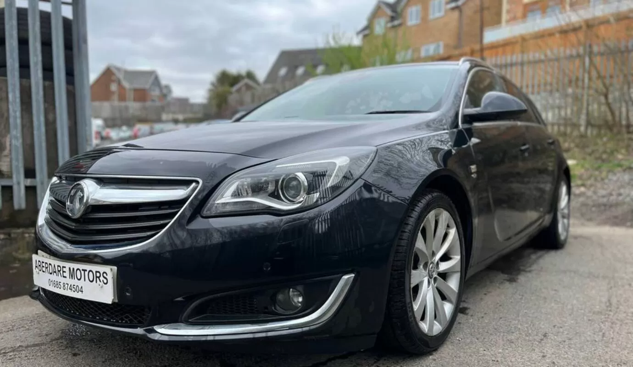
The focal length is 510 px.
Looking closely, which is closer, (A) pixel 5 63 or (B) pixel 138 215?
(B) pixel 138 215

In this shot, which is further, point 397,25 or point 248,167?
point 397,25

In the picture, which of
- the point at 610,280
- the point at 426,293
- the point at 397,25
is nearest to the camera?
the point at 426,293

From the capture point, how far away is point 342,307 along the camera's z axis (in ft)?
6.06

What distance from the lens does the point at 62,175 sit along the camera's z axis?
7.48 ft

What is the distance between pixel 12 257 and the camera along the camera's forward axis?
3.91 m

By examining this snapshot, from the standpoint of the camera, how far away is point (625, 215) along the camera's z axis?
5934 mm

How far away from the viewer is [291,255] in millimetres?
1782

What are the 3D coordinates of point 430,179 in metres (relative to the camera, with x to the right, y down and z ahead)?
(0.51, -0.02, 2.25)

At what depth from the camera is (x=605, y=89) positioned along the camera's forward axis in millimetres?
9031

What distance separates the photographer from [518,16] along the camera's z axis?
2764cm

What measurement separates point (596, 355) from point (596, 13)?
476 inches

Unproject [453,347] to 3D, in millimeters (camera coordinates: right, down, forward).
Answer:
(645, 775, 2379)

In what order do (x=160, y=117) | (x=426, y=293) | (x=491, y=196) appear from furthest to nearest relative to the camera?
1. (x=160, y=117)
2. (x=491, y=196)
3. (x=426, y=293)

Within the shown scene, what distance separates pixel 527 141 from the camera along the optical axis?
11.7ft

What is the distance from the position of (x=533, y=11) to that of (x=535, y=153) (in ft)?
89.2

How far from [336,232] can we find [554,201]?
119 inches

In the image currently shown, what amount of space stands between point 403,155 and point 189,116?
41031mm

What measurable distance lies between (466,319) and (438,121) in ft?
3.56

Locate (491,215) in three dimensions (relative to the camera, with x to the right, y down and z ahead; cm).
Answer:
(99, 18, 285)

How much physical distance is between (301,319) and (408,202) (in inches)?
25.2

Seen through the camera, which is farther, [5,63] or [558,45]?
[558,45]

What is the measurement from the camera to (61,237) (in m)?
2.07
